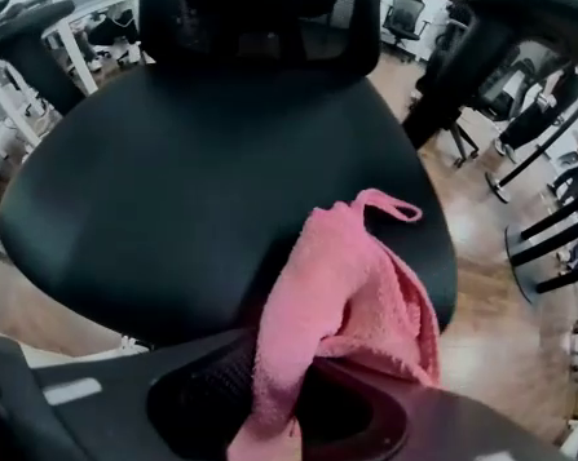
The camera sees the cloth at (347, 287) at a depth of 9 centimetres.
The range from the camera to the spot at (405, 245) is 11 centimetres.
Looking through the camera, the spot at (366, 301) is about 9 centimetres away.
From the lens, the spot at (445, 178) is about 101 centimetres away.
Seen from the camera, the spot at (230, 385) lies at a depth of 7 centimetres.
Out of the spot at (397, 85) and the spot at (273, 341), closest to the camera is the spot at (273, 341).
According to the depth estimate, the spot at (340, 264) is 9 centimetres from the camera.
